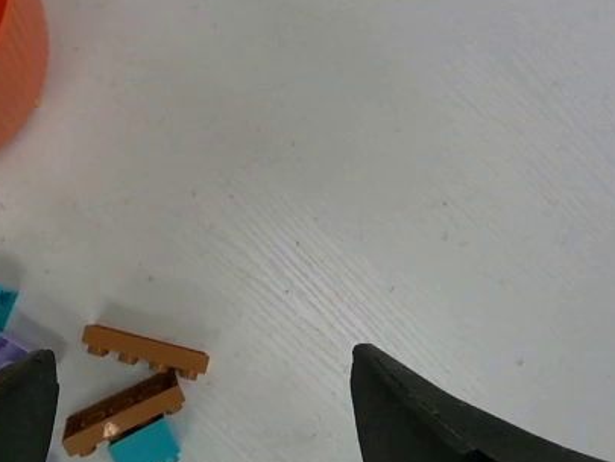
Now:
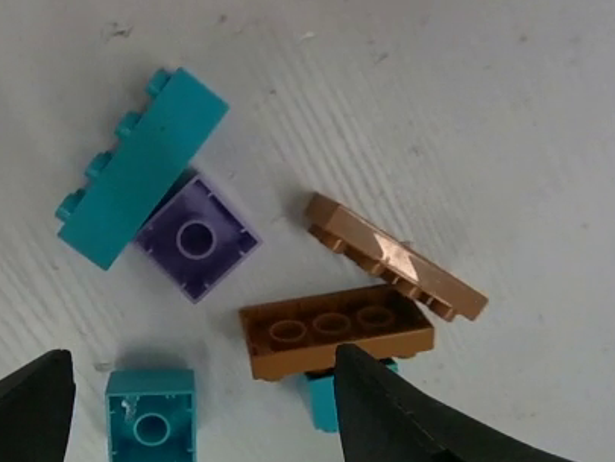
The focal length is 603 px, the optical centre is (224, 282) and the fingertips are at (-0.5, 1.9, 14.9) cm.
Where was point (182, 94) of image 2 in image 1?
out of view
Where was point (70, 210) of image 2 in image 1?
out of view
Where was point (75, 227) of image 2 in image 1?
out of view
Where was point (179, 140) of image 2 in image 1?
out of view
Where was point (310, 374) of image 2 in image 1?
[111, 440]
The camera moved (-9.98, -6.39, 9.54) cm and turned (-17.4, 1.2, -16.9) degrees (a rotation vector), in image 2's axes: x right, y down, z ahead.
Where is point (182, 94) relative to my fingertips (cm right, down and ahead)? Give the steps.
In image 1: out of view, so can't triangulate
Depth ≈ 17.6 cm
Right of the camera = (x - centre x) × depth / focal length = (182 - 224) × 17.6 / 603 = -1.2 cm
Down from the camera = (y - centre y) × depth / focal length = (94 - 282) × 17.6 / 603 = -5.5 cm
From the fingertips = (right, down, depth) - fingertips = (-1.2, -5.5, 17.6) - (-0.5, 1.9, 14.9) = (-0.7, -7.4, 2.7) cm
Would the fingertips close on that exact spot? no
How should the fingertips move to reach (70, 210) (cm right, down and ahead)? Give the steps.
In image 1: out of view, so can't triangulate
Depth ≈ 18.4 cm
Right of the camera = (x - centre x) × depth / focal length = (70 - 224) × 18.4 / 603 = -4.7 cm
Down from the camera = (y - centre y) × depth / focal length = (210 - 282) × 18.4 / 603 = -2.2 cm
From the fingertips = (right, down, depth) - fingertips = (-4.7, -2.2, 18.4) - (-0.5, 1.9, 14.9) = (-4.2, -4.1, 3.5) cm
Would the fingertips close on that exact spot? no
